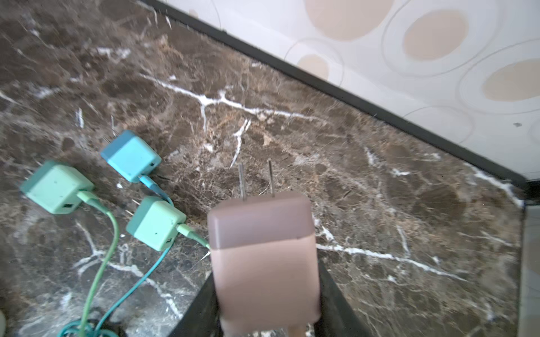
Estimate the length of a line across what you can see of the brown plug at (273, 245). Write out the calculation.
True size ≈ 4.0 cm
Edges: (211, 252), (315, 241)
Size in pixels = sqrt((315 - 211)^2 + (252 - 241)^2) = 105 px
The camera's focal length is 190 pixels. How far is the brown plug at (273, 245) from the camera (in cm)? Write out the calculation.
Distance = focal length * true size / size in pixels = 190 * 4.0 / 105 = 7.2 cm
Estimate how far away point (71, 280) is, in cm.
20.9
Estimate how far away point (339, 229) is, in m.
0.252
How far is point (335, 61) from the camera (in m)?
0.295
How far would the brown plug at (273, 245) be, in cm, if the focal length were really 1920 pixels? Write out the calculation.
Distance = focal length * true size / size in pixels = 1920 * 4.0 / 105 = 73.1 cm
